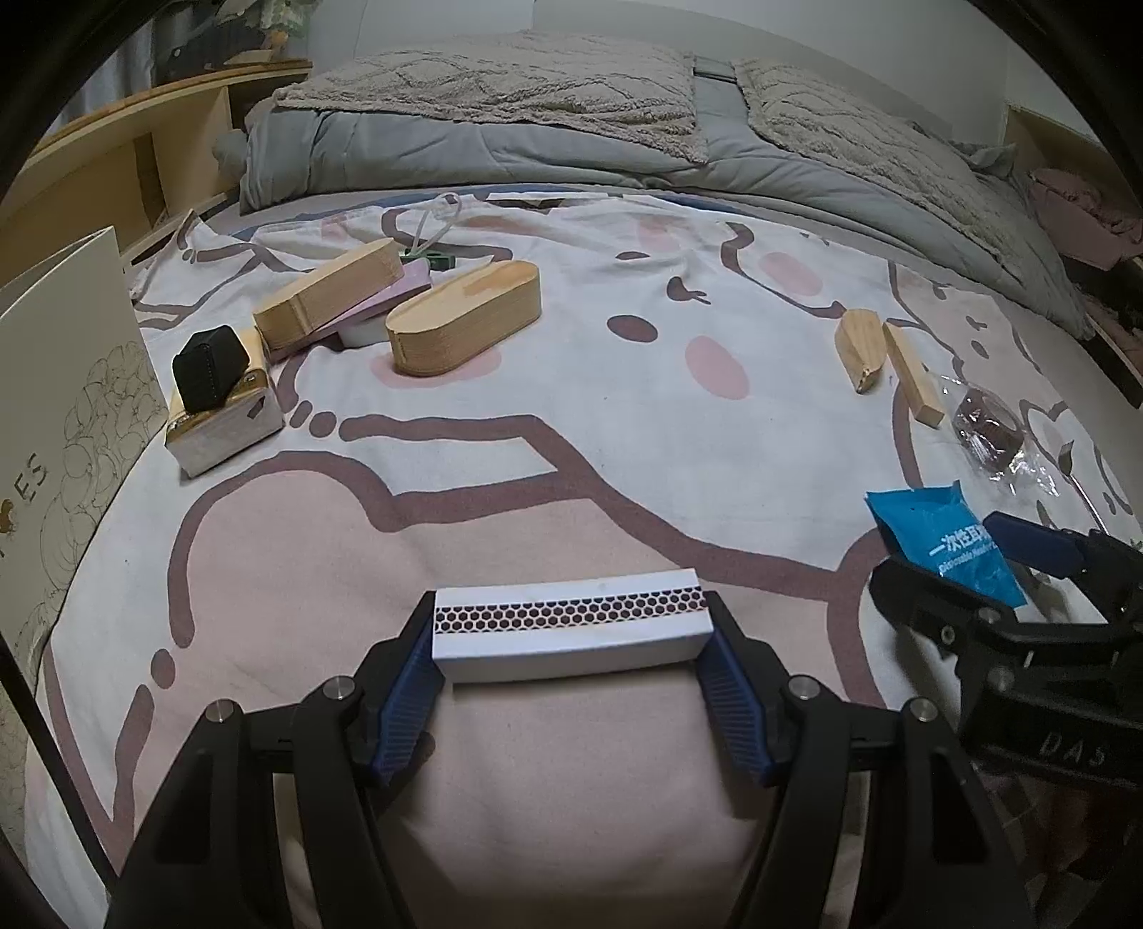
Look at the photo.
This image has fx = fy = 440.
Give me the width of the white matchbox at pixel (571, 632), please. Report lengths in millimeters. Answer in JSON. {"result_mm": 23}
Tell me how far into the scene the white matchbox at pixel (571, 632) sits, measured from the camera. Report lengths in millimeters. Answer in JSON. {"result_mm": 96}
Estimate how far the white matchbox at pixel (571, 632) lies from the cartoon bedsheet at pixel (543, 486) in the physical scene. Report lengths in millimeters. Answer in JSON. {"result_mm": 53}
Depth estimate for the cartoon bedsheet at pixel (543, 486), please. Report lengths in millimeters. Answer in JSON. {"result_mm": 137}
